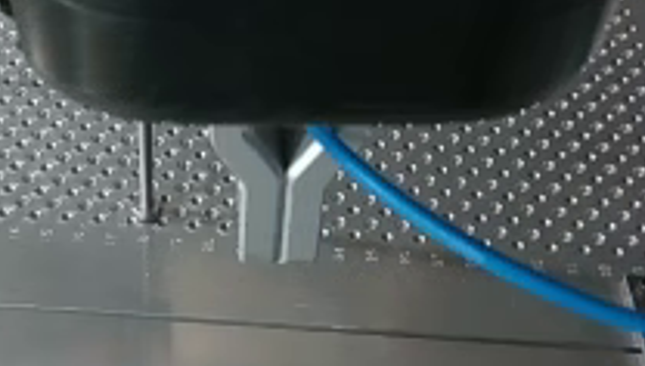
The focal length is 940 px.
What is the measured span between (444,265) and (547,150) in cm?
12.9

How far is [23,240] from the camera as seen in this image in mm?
556

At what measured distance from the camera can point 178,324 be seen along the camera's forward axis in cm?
53.1

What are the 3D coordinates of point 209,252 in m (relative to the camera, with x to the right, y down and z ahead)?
(-0.068, 0.042, 0.568)

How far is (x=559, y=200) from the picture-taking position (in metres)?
0.628

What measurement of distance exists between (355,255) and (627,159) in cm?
20.8

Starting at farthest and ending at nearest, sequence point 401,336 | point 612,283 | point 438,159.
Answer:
point 438,159 > point 612,283 > point 401,336

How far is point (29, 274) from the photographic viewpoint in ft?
1.773

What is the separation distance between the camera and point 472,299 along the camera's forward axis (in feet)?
1.857

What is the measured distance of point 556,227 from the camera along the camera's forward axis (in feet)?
2.007

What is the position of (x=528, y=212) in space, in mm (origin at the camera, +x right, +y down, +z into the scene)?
(129, 19, 618)

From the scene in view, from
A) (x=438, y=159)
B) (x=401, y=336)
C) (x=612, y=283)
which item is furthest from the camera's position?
(x=438, y=159)

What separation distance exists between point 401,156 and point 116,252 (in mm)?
203

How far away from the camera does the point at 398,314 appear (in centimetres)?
55.3

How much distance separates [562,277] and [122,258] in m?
0.264

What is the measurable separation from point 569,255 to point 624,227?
4.7 cm

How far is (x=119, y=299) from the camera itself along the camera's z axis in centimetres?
53.7

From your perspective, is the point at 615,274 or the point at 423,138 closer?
the point at 615,274

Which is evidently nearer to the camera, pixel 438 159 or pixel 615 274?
pixel 615 274

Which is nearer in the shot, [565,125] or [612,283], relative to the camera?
[612,283]

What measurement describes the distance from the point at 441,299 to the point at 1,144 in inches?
11.83

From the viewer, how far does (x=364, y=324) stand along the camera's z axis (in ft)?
1.791

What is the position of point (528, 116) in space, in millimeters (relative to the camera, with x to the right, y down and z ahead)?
(142, -46, 681)
